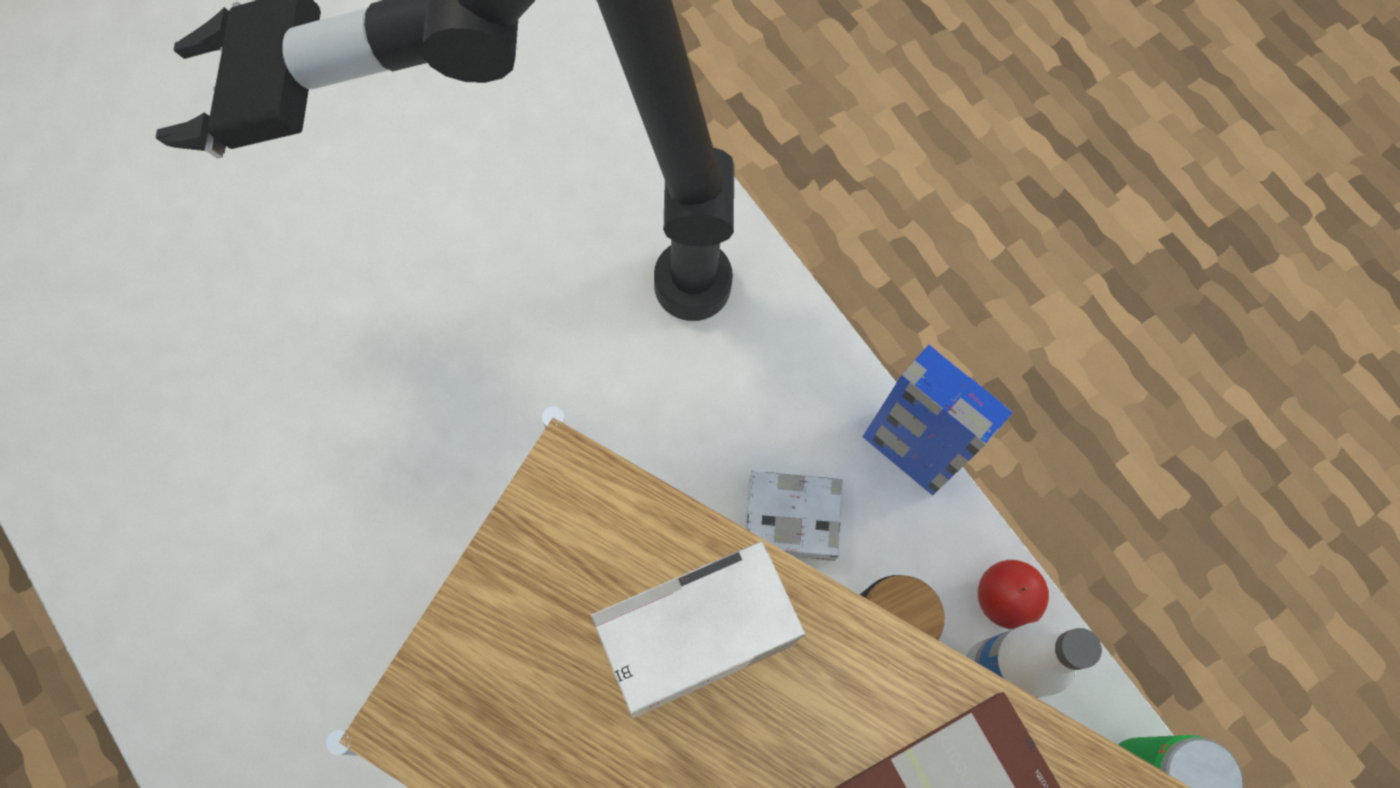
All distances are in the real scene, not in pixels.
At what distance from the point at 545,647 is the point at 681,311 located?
499 millimetres

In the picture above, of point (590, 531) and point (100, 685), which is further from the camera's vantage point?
point (100, 685)

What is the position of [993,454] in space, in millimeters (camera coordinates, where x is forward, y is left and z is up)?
(1797, -470, -97)

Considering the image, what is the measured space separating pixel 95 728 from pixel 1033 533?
1.43m

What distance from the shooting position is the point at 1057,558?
1.75m

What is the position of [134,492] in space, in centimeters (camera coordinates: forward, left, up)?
(108.8, 54.8, -9.5)

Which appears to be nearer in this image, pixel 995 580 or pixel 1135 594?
pixel 995 580

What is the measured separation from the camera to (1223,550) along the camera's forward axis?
176.1 cm

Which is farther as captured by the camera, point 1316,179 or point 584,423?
point 1316,179

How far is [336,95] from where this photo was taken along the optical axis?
48.50 inches

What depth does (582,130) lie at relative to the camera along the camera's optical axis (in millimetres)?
1229

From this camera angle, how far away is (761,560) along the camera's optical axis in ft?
2.16

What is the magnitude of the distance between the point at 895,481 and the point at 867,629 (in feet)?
1.35

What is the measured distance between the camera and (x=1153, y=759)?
3.090ft

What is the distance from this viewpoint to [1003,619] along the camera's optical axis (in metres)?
1.04

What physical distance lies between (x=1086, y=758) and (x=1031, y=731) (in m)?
0.04

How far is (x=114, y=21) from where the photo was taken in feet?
4.10
